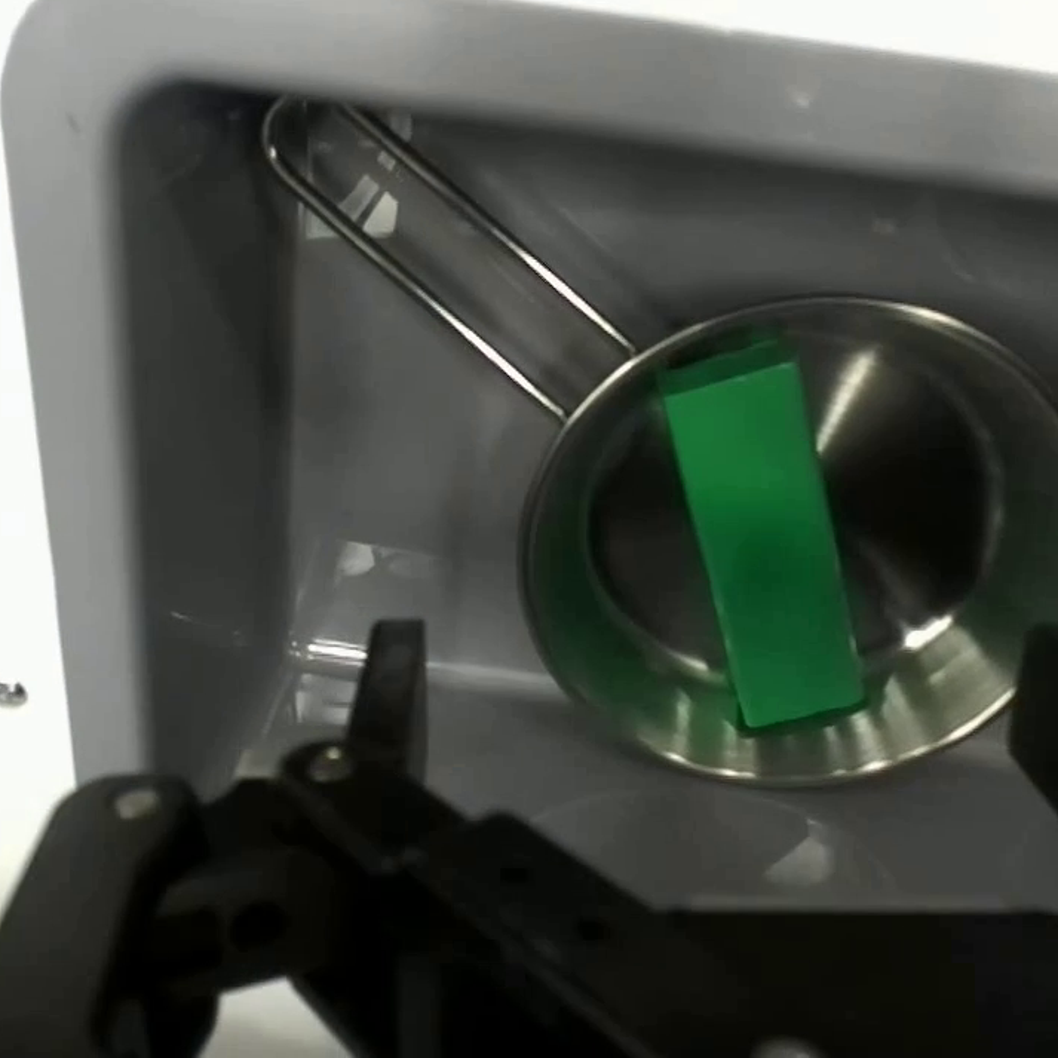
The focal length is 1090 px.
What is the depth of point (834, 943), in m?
0.092
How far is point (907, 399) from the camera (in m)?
0.232
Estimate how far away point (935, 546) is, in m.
0.249
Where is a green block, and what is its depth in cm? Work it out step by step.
Location: (732, 395)
Edges: (699, 550), (829, 521)
Span in pixels = sqrt((829 - 699)**2 + (550 - 521)**2) = 133 px
Actual span ~ 2.9 cm
Distance = focal length * actual span / span in pixels = 1090 * 2.9 / 133 = 23.8 cm
